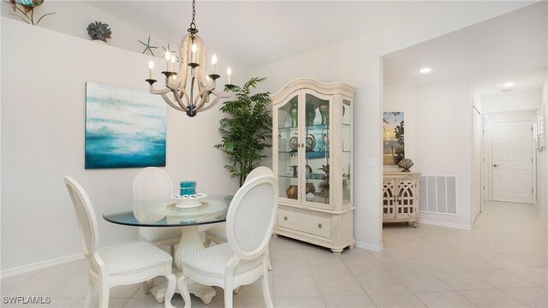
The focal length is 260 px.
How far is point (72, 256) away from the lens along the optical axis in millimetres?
2736

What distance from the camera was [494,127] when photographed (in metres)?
6.16

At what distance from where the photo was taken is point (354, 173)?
3.24 metres

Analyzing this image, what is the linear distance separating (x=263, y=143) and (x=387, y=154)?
2.12 m

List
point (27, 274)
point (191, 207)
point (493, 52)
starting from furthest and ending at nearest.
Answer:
1. point (493, 52)
2. point (27, 274)
3. point (191, 207)

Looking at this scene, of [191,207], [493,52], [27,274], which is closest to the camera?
[191,207]

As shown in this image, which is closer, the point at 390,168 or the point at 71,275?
the point at 71,275

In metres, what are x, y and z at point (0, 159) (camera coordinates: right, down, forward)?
(-2.48, 0.05, 2.35)

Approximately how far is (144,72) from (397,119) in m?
3.92

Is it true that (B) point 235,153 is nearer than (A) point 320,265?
No

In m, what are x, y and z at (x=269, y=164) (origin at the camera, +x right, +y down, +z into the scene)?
(-0.08, 0.18, 4.29)

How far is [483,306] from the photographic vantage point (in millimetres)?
1898

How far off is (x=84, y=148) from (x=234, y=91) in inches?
81.1

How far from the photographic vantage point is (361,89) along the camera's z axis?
319 centimetres

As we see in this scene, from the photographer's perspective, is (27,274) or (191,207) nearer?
(191,207)

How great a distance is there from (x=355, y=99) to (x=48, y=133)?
11.0 feet

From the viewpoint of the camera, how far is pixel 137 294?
2.05m

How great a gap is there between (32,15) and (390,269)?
444cm

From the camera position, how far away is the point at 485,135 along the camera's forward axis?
6.24 meters

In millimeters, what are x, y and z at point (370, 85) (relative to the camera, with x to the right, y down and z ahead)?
(1160, -830, 3117)

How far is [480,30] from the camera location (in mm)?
2447

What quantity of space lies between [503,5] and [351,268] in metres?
2.70

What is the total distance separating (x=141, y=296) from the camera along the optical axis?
204 centimetres
